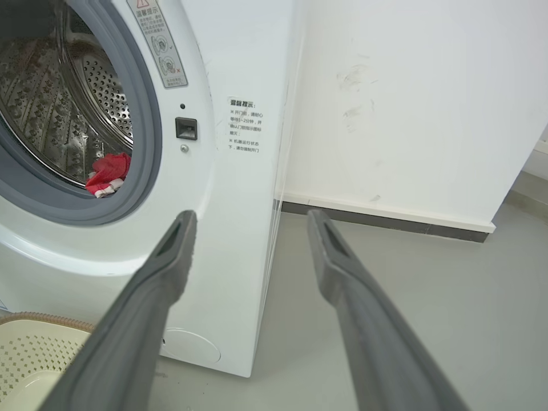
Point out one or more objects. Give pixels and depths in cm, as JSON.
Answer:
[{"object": "white wall", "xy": [425, 114], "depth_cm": 77.7}]

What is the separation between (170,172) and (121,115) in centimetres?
49.9

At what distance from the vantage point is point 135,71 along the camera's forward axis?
0.839 feet

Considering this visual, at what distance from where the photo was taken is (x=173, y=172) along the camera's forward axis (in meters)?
0.31

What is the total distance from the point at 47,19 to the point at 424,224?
1.14 m

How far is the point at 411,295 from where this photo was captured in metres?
0.75

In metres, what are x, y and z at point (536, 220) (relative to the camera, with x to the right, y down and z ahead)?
(0.984, 0.055, 1.104)

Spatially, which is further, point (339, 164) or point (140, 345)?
point (339, 164)

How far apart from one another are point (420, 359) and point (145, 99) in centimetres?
29.8

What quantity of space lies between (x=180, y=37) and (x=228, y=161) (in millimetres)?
117

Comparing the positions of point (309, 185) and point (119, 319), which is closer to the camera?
point (119, 319)

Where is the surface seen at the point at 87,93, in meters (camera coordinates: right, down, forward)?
(-0.483, -0.290, 0.674)

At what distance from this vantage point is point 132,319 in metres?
0.06

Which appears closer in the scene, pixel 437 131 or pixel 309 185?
pixel 437 131

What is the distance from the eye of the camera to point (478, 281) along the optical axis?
0.82 m

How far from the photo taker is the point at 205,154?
0.962 ft

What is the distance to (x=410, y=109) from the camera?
778 millimetres

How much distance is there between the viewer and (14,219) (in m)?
0.40
